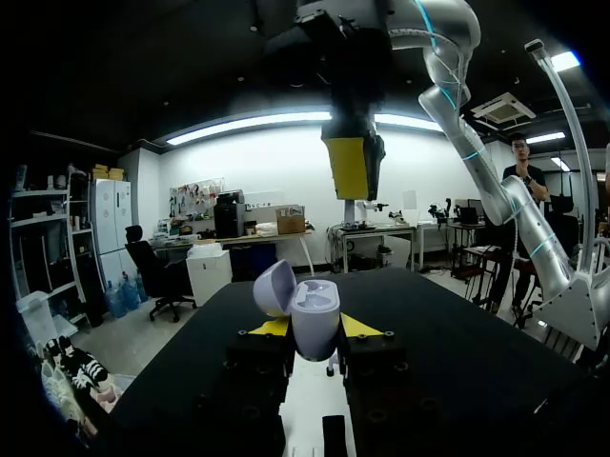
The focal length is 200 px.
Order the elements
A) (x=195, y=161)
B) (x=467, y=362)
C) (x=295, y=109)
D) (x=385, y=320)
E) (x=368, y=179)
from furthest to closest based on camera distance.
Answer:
(x=195, y=161)
(x=295, y=109)
(x=385, y=320)
(x=467, y=362)
(x=368, y=179)

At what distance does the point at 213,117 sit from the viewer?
252.8cm

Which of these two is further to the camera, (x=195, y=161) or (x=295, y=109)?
(x=195, y=161)

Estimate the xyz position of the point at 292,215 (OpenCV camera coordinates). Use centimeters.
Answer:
(-33.7, -30.2, 248.6)

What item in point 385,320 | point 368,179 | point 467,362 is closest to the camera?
point 368,179

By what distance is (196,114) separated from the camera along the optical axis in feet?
7.81

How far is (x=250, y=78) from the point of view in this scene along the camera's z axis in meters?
2.07

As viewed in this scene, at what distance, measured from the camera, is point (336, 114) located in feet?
0.32

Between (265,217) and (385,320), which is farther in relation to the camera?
(265,217)

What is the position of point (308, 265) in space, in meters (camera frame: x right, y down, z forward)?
(-0.171, 0.403, 3.178)

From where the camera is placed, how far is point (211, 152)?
289.5cm

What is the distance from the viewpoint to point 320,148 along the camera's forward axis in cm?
297.9

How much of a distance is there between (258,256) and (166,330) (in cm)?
160.3

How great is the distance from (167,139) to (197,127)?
57.0 cm

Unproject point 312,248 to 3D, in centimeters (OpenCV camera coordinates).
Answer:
(-10.8, 14.2, 312.1)

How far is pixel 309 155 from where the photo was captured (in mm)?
2979

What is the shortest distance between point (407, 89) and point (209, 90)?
10.555 ft

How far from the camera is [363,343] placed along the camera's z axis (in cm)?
7.3

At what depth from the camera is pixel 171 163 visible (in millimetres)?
2865

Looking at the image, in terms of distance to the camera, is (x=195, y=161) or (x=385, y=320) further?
(x=195, y=161)

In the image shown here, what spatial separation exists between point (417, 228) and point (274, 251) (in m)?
2.12

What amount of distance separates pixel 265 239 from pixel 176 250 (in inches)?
76.07

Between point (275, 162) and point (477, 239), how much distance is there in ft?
11.94
